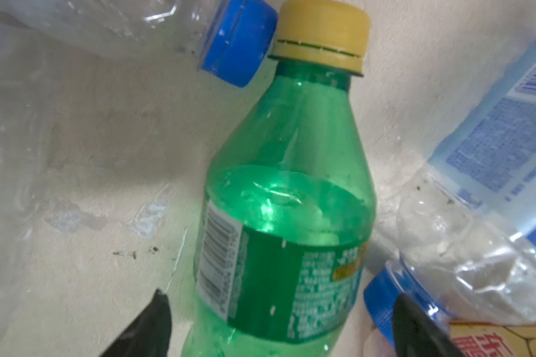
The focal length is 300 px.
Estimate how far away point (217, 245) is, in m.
0.090
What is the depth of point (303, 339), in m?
0.088
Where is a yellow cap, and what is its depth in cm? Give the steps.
Location: (322, 28)
Edge pixels: (277, 23), (367, 42)
Size in the image = sqrt((367 - 277)^2 + (42 - 23)^2) = 92 px
Real size: about 2.8 cm
Distance = focal length * real size / size in the image = 300 * 2.8 / 92 = 9.1 cm
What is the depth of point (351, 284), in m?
0.094
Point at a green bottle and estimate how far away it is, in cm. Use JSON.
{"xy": [290, 206], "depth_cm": 8.2}
